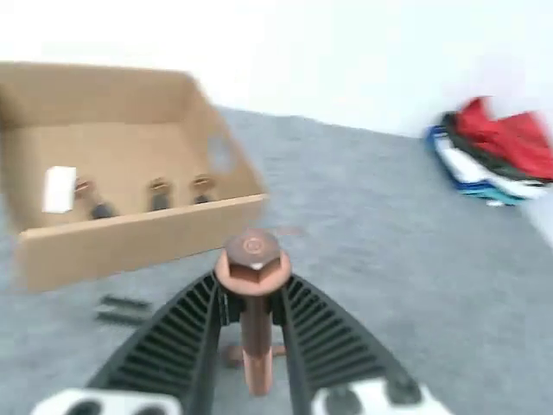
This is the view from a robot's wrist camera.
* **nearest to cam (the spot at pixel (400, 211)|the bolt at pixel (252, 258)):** bolt at pixel (252, 258)
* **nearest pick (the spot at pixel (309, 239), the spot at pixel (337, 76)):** spot at pixel (309, 239)
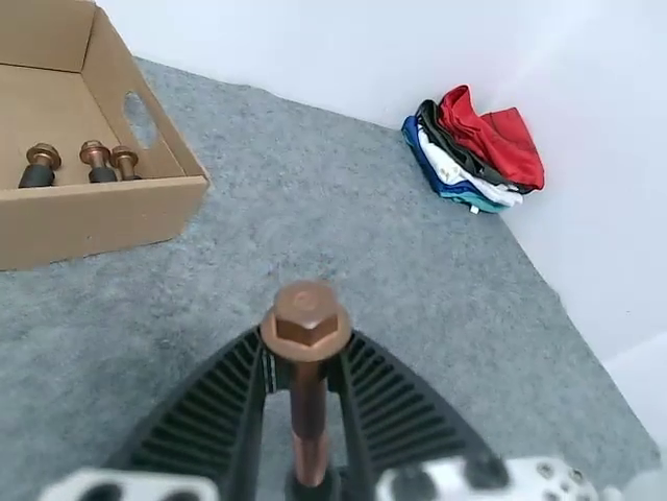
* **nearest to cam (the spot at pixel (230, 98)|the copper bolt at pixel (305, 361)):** copper bolt at pixel (305, 361)
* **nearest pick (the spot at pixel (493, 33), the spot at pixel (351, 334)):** spot at pixel (351, 334)
